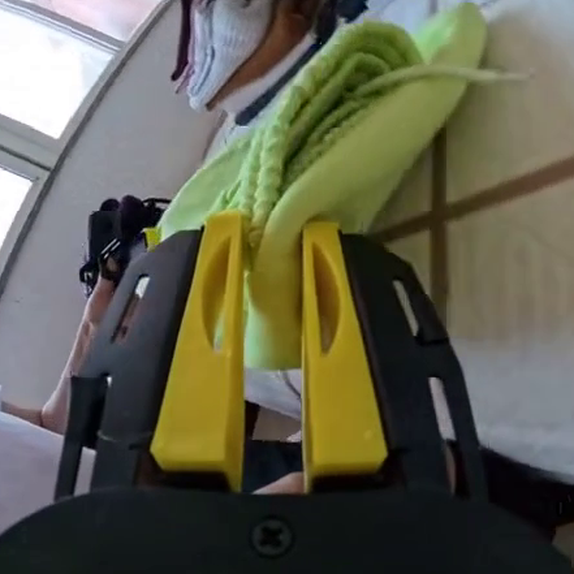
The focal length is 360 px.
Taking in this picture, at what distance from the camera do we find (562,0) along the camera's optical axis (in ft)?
0.55

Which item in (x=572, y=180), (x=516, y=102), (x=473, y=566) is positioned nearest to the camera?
(x=473, y=566)

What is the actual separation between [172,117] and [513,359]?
5.917 feet

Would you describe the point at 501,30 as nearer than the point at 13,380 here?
Yes

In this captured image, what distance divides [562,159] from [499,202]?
47 mm

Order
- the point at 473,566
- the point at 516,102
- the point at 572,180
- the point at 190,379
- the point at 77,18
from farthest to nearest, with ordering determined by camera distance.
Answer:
1. the point at 77,18
2. the point at 516,102
3. the point at 572,180
4. the point at 190,379
5. the point at 473,566

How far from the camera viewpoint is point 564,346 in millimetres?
151

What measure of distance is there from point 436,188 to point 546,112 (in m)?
0.09

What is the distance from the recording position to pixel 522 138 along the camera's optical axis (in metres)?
0.19

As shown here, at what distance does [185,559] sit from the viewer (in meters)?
0.04

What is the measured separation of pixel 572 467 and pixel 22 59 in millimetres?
2431

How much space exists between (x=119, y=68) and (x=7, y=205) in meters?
0.87

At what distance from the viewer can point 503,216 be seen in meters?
0.19

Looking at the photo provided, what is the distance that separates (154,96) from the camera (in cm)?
157.1

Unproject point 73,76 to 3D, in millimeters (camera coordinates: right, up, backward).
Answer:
(-1175, 1138, -1571)

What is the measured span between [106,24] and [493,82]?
2.40 metres

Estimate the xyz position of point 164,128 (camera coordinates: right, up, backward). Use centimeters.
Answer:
(-59.1, 75.9, -158.2)

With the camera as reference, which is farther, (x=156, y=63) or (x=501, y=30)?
(x=156, y=63)

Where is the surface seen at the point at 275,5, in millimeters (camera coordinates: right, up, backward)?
(-23, 587, -621)

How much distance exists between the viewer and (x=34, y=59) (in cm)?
144.6

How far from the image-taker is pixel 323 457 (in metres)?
0.06

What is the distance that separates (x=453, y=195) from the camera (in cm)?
22.5

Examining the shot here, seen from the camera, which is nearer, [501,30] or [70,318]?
[501,30]
